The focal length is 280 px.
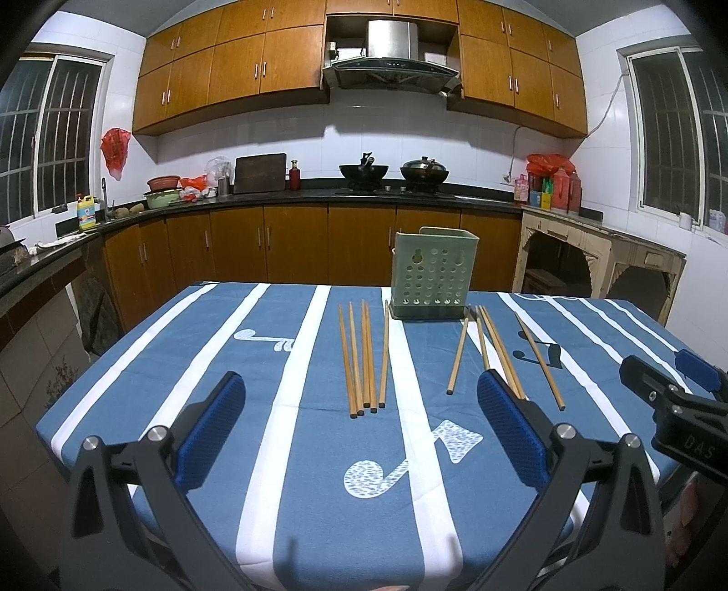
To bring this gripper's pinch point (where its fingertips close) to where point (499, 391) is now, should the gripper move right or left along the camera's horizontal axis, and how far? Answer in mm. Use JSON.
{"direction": "right", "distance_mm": 54}

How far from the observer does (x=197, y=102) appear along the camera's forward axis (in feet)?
4.551

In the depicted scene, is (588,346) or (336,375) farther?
(588,346)

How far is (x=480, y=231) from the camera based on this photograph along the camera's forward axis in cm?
155.3

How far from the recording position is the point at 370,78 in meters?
1.485

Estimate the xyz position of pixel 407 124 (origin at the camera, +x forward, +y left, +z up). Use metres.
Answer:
(1.814, -0.334, 1.308)

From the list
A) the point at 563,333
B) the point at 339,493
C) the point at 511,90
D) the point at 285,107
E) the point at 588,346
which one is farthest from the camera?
the point at 285,107

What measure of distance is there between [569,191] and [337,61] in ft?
6.194

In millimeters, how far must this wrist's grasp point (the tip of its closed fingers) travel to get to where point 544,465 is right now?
92

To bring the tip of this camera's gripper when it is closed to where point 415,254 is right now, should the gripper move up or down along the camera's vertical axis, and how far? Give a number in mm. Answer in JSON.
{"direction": "up", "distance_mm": 99}

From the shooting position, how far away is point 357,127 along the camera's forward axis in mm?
1830

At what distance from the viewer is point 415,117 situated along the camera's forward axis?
1790 millimetres

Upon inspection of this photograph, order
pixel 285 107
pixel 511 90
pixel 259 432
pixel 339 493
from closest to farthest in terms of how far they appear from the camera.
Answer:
pixel 339 493
pixel 259 432
pixel 511 90
pixel 285 107

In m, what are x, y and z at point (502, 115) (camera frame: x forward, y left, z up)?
(1.627, -1.071, 1.397)

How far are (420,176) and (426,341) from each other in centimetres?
152.1

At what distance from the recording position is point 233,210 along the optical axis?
1.515 m

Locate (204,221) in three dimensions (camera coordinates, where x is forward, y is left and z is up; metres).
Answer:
(1.537, 1.018, 0.480)

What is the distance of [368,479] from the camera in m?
0.198

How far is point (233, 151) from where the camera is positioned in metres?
1.879

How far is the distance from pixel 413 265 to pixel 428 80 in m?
1.797

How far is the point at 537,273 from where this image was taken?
1376 mm

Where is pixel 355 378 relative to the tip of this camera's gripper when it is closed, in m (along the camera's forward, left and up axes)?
(0.191, 0.010, -0.062)

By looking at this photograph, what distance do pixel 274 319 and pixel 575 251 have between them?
190.6 centimetres

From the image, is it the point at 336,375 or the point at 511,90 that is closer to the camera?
the point at 336,375

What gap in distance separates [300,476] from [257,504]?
4.7 centimetres

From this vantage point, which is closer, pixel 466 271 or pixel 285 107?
pixel 466 271

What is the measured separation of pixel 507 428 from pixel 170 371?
1.245 feet
